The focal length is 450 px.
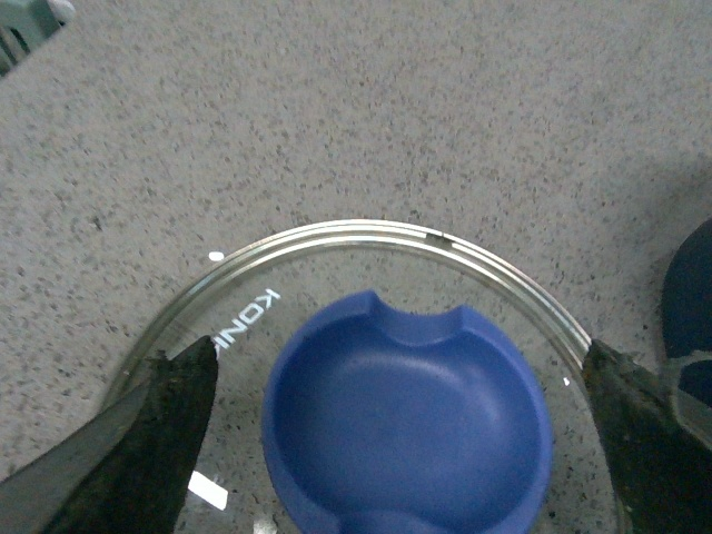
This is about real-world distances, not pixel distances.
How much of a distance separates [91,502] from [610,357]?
0.311 ft

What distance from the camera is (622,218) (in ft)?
0.646

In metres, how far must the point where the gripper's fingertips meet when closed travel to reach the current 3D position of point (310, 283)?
0.069

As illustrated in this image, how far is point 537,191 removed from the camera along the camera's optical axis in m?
0.202

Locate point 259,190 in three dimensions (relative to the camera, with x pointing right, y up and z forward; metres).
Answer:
(-0.041, 0.035, 0.189)

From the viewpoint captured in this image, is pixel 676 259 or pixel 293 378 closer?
pixel 293 378

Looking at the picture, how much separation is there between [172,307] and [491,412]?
10.7 cm

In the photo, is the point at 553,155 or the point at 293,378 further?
the point at 553,155

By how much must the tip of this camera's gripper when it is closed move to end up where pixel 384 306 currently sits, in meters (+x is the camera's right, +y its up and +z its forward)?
(-0.004, 0.011, 0.001)

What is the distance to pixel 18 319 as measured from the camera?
0.151m

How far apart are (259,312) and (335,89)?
0.442 feet

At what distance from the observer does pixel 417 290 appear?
0.166 m

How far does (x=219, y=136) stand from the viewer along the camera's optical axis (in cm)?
20.5

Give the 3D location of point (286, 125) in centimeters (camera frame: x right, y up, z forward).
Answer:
(-3.3, 7.2, 21.3)

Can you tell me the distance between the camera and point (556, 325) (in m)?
0.160

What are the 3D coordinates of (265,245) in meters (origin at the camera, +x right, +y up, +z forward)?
(-0.034, 0.011, 0.166)

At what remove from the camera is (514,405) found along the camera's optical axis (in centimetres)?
9.6

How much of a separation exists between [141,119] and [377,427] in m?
0.188

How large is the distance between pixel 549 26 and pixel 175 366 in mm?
311

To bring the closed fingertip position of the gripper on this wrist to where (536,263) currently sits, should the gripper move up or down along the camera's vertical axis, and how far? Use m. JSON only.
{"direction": "up", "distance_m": 0.023}

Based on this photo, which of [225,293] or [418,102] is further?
[418,102]

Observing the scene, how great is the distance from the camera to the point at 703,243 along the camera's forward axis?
163 millimetres

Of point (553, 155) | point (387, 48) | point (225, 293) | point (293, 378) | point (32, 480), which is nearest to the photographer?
point (32, 480)

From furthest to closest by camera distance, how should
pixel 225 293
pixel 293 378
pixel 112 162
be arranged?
pixel 112 162, pixel 225 293, pixel 293 378

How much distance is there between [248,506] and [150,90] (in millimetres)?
198

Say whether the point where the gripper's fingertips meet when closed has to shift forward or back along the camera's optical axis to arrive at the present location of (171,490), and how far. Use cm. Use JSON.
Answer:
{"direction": "back", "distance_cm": 2.4}

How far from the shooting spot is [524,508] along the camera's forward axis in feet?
0.272
